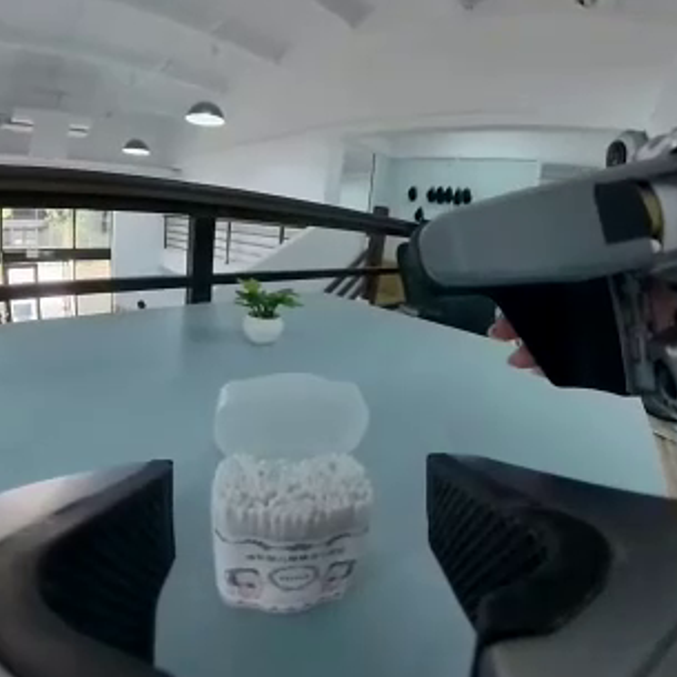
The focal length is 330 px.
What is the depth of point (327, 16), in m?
3.444
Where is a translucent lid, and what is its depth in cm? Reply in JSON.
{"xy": [278, 413], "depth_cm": 15.2}
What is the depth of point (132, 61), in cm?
404.2
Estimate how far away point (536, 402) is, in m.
0.381
